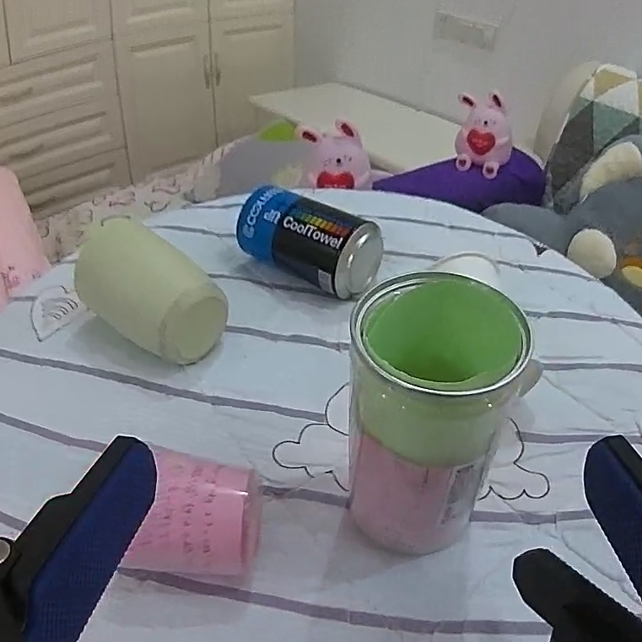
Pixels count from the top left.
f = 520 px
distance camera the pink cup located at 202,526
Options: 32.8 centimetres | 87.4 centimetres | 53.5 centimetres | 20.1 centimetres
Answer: 20.1 centimetres
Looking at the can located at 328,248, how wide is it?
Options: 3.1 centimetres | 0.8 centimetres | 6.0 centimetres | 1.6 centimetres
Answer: 6.0 centimetres
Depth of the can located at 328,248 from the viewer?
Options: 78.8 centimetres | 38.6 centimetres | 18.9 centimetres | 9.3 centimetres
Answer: 38.6 centimetres
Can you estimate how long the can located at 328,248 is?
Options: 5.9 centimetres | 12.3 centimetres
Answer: 12.3 centimetres
